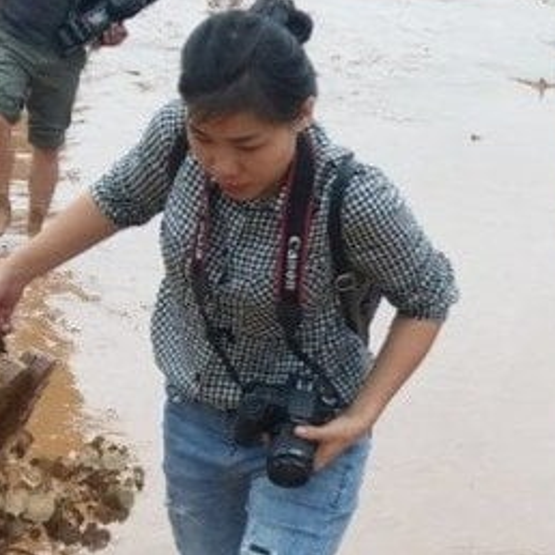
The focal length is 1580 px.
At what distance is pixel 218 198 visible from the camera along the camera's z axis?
2698mm

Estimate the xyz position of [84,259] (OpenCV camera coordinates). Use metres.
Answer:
(-0.86, -0.08, 7.12)

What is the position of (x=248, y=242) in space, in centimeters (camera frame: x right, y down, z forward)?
(-5, -6, 267)

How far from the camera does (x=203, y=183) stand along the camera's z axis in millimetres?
2712

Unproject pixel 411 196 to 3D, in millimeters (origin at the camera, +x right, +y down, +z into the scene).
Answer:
(711, -426, 8350)

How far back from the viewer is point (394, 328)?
2707mm

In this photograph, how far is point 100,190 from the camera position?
2.88m

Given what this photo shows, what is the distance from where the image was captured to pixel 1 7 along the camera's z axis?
22.2 ft

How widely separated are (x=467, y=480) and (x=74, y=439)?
1.30m

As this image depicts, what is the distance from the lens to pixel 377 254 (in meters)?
2.60

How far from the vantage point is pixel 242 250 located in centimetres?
267

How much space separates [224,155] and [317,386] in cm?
46

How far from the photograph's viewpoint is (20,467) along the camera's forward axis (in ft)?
12.7

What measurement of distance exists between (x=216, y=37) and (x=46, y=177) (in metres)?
4.68

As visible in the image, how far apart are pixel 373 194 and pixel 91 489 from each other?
1.68 meters

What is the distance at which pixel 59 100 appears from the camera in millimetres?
6856

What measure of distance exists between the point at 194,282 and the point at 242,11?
0.49m

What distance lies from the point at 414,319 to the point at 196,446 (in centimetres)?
50
